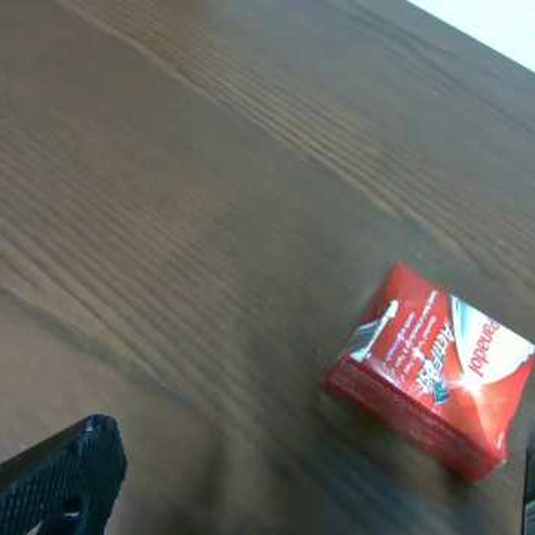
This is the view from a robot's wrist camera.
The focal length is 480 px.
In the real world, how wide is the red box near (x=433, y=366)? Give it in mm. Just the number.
81
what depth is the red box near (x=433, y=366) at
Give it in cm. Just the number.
21.9
